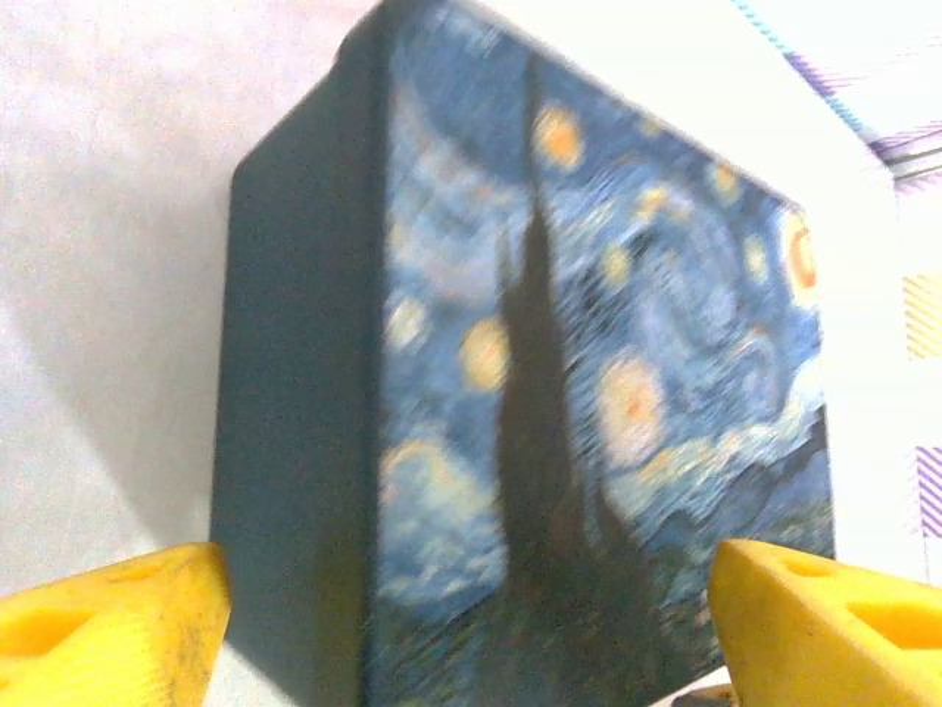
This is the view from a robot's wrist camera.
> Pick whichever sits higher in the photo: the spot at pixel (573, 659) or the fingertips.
the fingertips
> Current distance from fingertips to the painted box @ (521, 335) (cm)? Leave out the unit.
4.0
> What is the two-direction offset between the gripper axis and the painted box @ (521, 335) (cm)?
right 0.9, then up 3.2
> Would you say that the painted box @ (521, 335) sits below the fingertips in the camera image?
no
